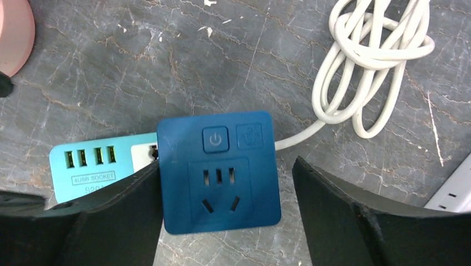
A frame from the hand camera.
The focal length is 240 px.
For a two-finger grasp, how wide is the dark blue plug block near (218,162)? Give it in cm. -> roughly 5.7 cm
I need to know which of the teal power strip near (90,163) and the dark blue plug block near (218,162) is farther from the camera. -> The teal power strip is more distant.
